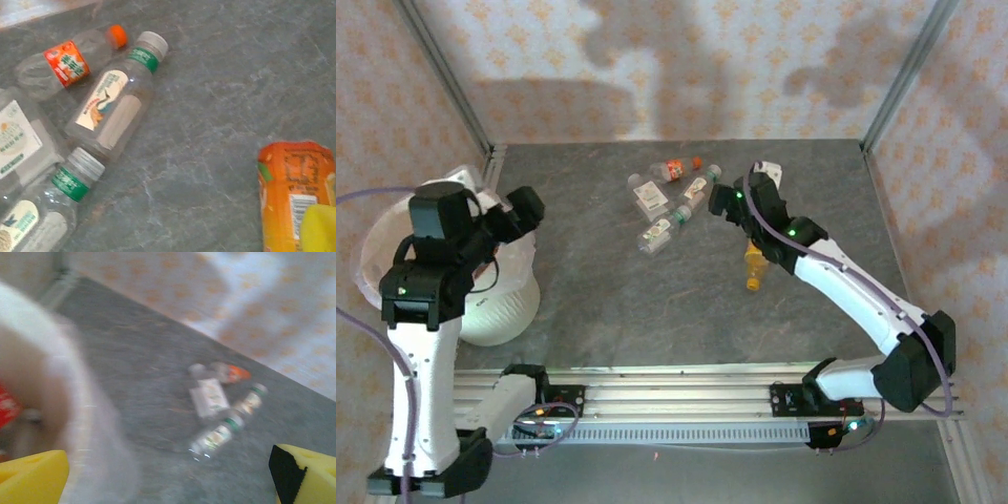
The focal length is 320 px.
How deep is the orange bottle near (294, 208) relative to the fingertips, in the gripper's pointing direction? Approx. 11.6 cm.
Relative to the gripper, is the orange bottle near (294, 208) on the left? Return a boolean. false
